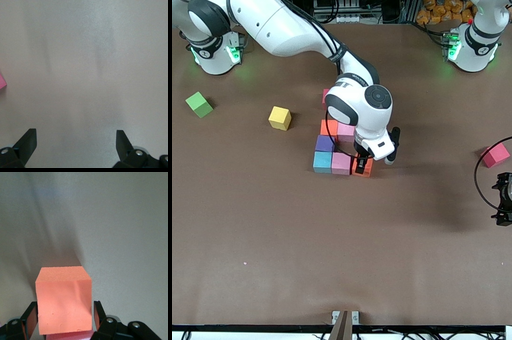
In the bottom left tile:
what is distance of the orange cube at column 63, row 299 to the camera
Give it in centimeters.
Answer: 13.9
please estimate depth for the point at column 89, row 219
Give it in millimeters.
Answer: 195
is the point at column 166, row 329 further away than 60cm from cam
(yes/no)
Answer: no
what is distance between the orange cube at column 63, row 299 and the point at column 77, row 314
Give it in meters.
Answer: 0.023
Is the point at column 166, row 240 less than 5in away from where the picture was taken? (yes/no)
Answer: no
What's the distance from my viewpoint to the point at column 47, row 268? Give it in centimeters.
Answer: 18.8
